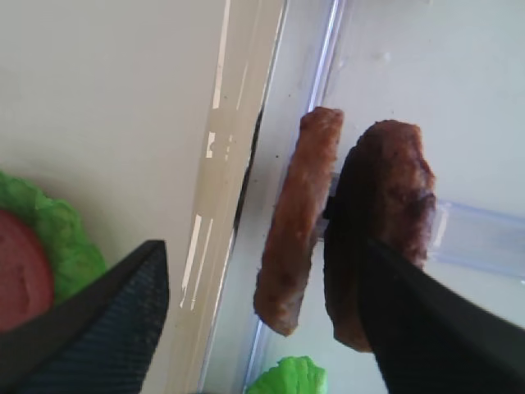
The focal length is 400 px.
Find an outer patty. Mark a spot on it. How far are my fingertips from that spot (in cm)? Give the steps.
Where the fingertips would meet: pixel (263, 265), depth ≈ 12.2 cm
Outer patty: pixel (292, 237), depth ≈ 12.0 cm
Forward = object depth − fingertip depth = 12.0 − 12.2 = -0.2 cm
Right of the fingertips ≈ 0.9 cm
Down from the fingertips ≈ -0.9 cm
Distance = √(forward² + right² + down²) = √((-0.2)² + 0.9² + (-0.9)²) = 1.3 cm
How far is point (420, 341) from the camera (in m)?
0.08
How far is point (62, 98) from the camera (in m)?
0.20
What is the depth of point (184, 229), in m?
0.21
